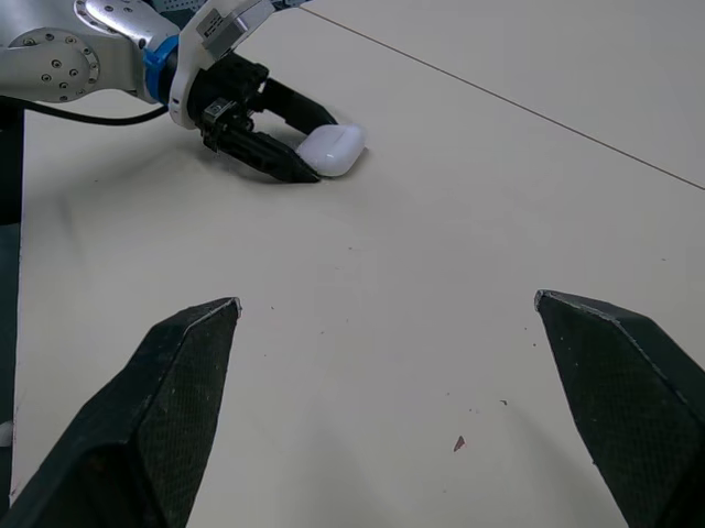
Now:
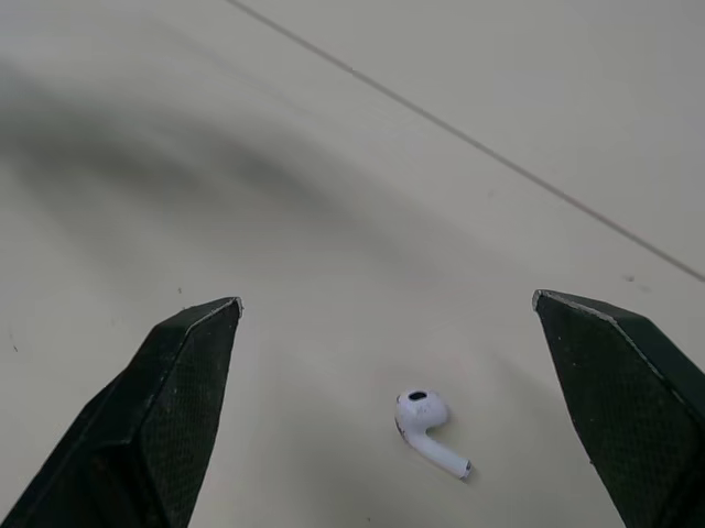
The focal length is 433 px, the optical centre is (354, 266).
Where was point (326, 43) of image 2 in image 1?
[584, 121]
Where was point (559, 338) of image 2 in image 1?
on the gripper
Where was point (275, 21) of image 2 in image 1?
[532, 103]
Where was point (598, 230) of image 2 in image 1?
out of view
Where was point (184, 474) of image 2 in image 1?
on the gripper
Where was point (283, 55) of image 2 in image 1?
[547, 130]
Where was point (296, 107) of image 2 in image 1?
[572, 171]
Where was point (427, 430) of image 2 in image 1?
out of view
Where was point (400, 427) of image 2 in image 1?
out of view
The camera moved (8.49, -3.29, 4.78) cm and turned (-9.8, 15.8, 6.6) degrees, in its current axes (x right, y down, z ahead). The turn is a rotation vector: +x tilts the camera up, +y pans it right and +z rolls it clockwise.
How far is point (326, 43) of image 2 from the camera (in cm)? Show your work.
In image 1: (584, 121)
Lens distortion: small
With the camera's turn undone = (584, 121) rotated by (9.8, -15.8, -6.6) degrees = (437, 33)
Parallax in x = 437 - 326 = 111 px
Pixels from centre = 437 - 354 = 83 px
Depth = (focal length * move right - pixels from centre * move ahead) / parallax = (433 * 8.49 - 83 * 4.78) / 111 = (3676.17 - 396.74) / 111 = 3279.43 / 111 = 29.5 cm
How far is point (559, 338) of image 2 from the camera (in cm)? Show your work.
In image 1: it moves with the camera, so can't triangulate
Depth ≈ 9.3 cm
